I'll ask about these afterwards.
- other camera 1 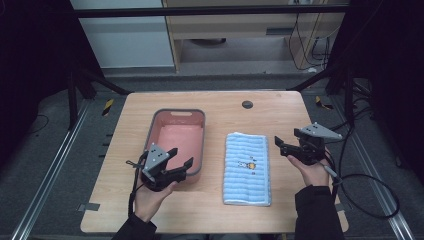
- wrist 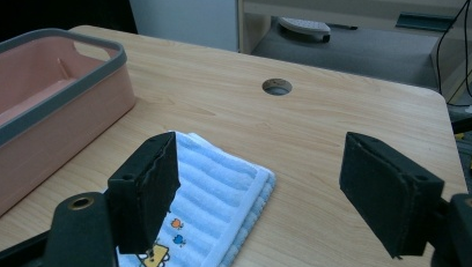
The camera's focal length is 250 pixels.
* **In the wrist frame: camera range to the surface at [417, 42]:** 5.7 feet
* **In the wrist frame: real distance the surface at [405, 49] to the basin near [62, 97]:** 6.5 feet
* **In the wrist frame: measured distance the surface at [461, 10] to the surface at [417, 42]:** 2.7 feet
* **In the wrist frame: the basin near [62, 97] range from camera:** 0.9 feet
